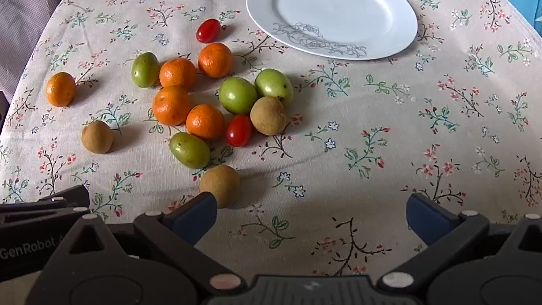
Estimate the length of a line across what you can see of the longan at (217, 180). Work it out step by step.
True size ≈ 2.4 cm
Opposite edges: (206, 170), (233, 194)
Size in pixels = sqrt((233 - 206)^2 + (194 - 170)^2) = 36 px
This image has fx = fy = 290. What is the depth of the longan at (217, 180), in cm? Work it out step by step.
Distance from the camera = focal length * true size / size in pixels = 290 * 2.4 / 36 = 19.3 cm
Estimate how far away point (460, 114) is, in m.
0.269
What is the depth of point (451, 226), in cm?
8.9
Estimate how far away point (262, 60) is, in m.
0.280
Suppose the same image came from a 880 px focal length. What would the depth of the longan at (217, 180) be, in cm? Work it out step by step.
Distance from the camera = focal length * true size / size in pixels = 880 * 2.4 / 36 = 58.7 cm
